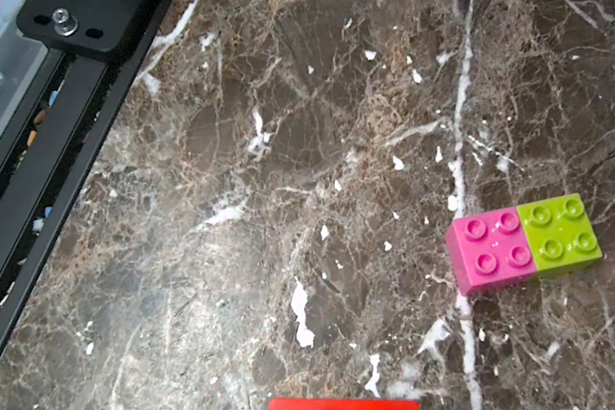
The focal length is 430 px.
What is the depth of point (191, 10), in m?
0.27
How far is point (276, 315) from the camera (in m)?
0.22
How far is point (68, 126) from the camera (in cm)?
25.1
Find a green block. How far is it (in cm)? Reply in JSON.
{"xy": [563, 241], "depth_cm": 20.2}
